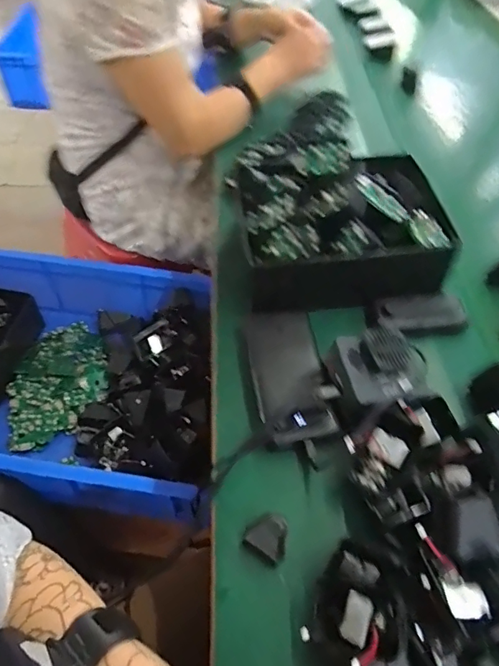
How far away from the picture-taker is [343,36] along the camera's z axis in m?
1.283

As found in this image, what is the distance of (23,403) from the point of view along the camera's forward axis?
79.9cm

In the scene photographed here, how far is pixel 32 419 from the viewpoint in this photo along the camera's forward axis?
78.1 cm

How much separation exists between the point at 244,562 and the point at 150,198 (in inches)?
28.07

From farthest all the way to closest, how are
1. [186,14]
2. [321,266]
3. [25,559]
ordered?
[186,14] > [321,266] > [25,559]

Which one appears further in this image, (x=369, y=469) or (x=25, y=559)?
(x=369, y=469)

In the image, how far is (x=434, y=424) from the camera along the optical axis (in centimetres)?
43.2

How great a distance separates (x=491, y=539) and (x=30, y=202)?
6.379ft

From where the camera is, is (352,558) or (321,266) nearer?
(352,558)

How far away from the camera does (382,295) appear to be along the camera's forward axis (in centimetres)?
55.1

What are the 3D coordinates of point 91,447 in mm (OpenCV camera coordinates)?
(-253, 183, 758)

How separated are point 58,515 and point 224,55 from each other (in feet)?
3.232

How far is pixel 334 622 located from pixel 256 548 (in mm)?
81

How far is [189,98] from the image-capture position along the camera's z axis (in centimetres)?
71.5

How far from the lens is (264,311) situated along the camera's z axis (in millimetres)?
538

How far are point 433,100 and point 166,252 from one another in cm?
113.2

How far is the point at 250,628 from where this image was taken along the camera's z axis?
0.362 m

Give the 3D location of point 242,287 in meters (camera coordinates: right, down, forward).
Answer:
(-0.007, -0.050, 0.523)

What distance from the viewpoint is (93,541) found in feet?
2.550

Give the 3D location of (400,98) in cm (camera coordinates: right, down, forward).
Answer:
(32.5, -50.7, 101.8)

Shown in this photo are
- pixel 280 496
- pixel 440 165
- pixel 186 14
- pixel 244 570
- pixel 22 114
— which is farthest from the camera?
pixel 22 114

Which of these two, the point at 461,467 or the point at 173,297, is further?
the point at 173,297

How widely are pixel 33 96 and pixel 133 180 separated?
65.6 centimetres
